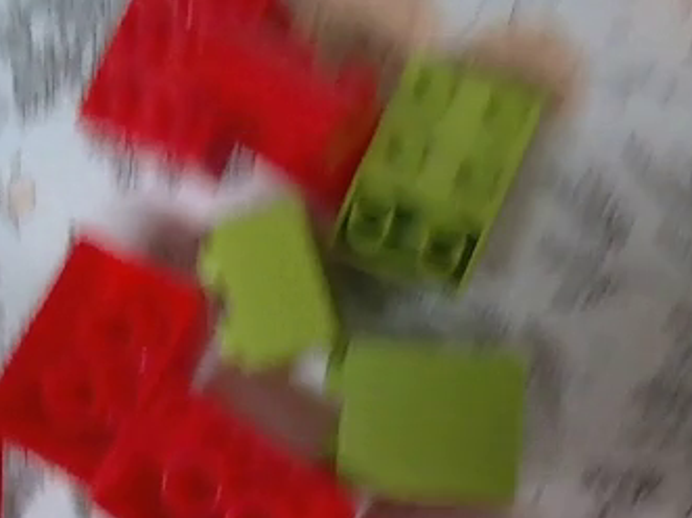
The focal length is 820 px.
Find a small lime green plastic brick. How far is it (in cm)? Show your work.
Location: (260, 260)
Edge pixels: (246, 217), (287, 364)
Apparent span = √((287 − 246)² + (364 − 217)²) = 153 px
Real span ≈ 3.1 cm
Depth = focal length × real span / apparent span = 820 × 3.1 / 153 = 16.6 cm
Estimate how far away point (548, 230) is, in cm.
19.2
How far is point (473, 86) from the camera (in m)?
0.177
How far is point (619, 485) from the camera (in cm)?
18.3
